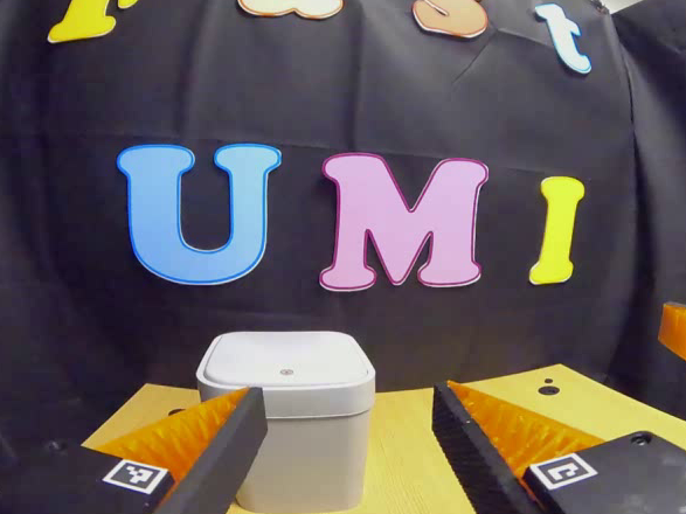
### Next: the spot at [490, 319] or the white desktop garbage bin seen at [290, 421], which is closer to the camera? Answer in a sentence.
Out of the spot at [490, 319] and the white desktop garbage bin seen at [290, 421], closest to the camera is the white desktop garbage bin seen at [290, 421].

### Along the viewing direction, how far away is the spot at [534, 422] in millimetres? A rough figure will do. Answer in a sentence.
Measured from the camera, the spot at [534, 422] is 106 mm away.

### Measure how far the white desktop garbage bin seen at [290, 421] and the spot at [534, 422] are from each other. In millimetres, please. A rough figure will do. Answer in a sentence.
Measured in 3D, the distance from the white desktop garbage bin seen at [290, 421] to the spot at [534, 422] is 330 mm.

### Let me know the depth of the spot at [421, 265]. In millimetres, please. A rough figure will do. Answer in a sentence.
The camera is separated from the spot at [421, 265] by 788 mm.

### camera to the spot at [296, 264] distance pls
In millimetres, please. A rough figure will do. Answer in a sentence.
The spot at [296, 264] lies at roughly 754 mm from the camera.

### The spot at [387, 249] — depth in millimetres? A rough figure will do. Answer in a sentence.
In camera coordinates, the spot at [387, 249] has a depth of 764 mm.

